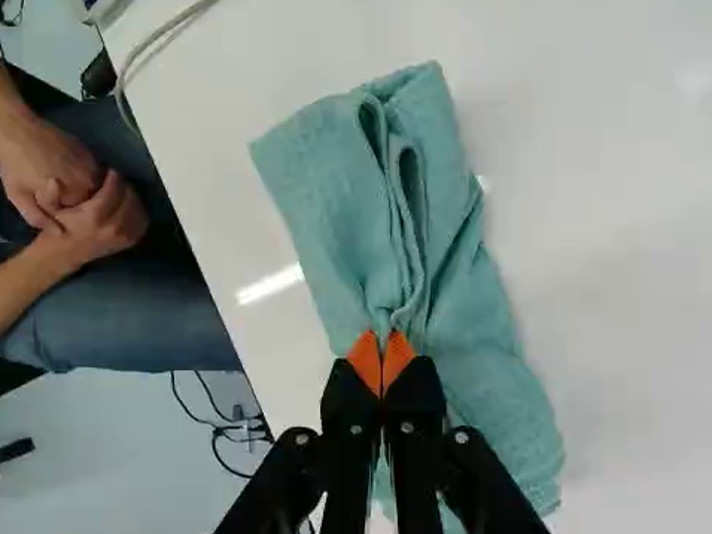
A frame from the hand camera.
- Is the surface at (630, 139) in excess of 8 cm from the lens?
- yep
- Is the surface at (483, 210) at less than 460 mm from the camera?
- yep
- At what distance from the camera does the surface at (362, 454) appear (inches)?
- around 4.6 in
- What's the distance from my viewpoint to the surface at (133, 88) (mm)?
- around 288 mm
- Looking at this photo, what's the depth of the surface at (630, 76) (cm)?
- around 17.0 cm
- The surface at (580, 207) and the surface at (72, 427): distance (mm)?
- around 2159 mm
